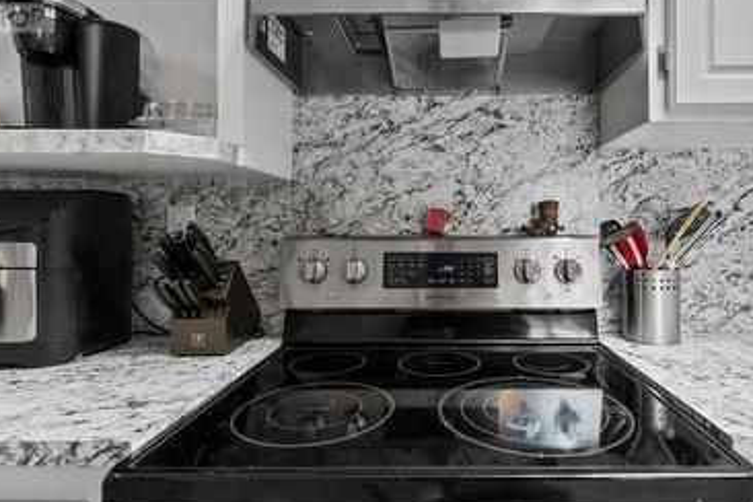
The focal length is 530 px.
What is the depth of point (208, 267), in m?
1.137
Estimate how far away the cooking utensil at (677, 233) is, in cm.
130.6
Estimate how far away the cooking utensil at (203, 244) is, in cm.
111.5
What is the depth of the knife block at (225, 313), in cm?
114.0
